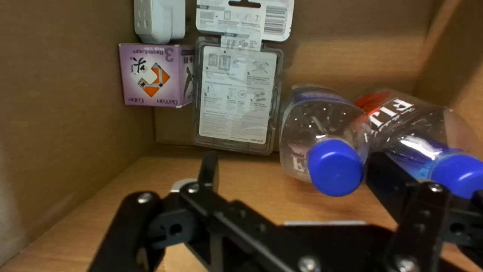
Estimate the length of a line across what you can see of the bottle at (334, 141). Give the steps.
Actual span ≈ 6.1 cm
Edge pixels: (280, 134), (368, 146)
Span in pixels = √((368 − 280)² + (146 − 134)²) = 89 px
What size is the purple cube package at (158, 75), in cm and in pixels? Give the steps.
Actual span ≈ 7.1 cm
Edge pixels: (121, 74), (192, 77)
Span in pixels = √((192 − 121)² + (77 − 74)²) = 71 px
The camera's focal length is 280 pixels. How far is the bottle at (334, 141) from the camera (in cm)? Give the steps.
Distance from the camera = focal length × actual span ÷ span in pixels = 280 × 6.1 ÷ 89 = 19.2 cm
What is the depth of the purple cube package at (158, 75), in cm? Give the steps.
Distance from the camera = focal length × actual span ÷ span in pixels = 280 × 7.1 ÷ 71 = 28.0 cm
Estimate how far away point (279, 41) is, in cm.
29.7
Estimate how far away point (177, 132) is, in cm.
35.4
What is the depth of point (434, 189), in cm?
11.6
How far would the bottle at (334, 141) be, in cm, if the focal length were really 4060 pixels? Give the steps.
Distance from the camera = focal length × actual span ÷ span in pixels = 4060 × 6.1 ÷ 89 = 278.3 cm
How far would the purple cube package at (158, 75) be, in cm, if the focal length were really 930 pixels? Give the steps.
Distance from the camera = focal length × actual span ÷ span in pixels = 930 × 7.1 ÷ 71 = 93.0 cm
